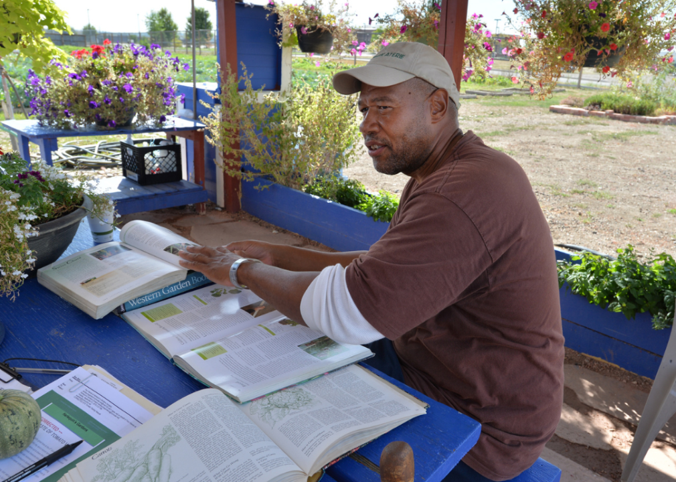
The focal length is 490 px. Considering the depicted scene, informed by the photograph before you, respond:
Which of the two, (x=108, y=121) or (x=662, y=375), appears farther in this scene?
(x=108, y=121)

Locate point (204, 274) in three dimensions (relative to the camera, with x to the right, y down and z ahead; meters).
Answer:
(-0.39, 0.10, 1.44)

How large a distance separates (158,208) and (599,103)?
234 inches

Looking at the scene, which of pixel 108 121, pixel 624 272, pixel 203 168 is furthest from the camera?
pixel 203 168

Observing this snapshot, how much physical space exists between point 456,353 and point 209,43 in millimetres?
10580

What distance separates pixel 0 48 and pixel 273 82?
308 centimetres

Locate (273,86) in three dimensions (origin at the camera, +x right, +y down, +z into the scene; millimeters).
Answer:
(-663, -1591, 5062)

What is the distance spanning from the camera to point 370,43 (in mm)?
3803

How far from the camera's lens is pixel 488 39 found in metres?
3.28

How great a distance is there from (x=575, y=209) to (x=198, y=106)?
3735 mm

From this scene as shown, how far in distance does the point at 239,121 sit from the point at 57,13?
6.48 feet

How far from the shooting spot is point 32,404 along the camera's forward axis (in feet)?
2.77

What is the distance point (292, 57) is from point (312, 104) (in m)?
1.16

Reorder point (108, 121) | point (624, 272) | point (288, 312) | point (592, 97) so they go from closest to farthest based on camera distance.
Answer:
point (288, 312), point (624, 272), point (108, 121), point (592, 97)

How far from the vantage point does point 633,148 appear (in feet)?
19.1

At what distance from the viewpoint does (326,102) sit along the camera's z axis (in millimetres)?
4039

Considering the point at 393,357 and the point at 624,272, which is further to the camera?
the point at 624,272

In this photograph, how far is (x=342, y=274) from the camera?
1085 millimetres

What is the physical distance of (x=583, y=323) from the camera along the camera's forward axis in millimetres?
2541

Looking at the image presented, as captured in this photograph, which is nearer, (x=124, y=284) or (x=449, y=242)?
(x=449, y=242)

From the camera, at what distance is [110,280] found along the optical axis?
1.41 m

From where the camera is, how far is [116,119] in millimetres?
4004

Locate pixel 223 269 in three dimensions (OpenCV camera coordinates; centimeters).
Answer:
(-32, 8, 138)
